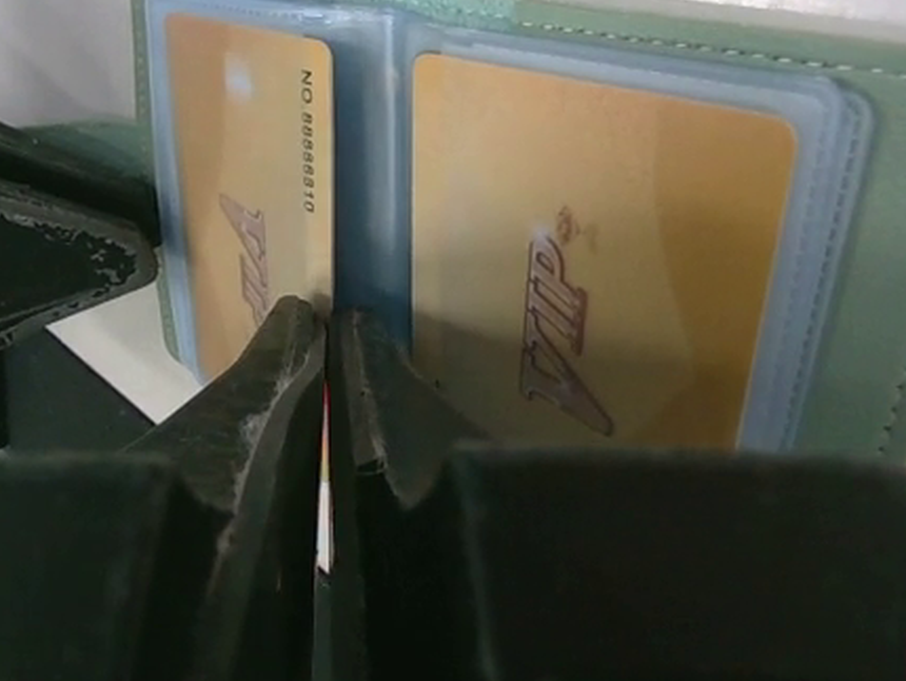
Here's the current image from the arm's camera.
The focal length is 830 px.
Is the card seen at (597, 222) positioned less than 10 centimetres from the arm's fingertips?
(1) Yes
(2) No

(1) Yes

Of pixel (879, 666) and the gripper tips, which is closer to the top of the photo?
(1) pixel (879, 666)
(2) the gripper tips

(2) the gripper tips

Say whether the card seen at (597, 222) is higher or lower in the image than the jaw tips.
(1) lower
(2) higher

(2) higher

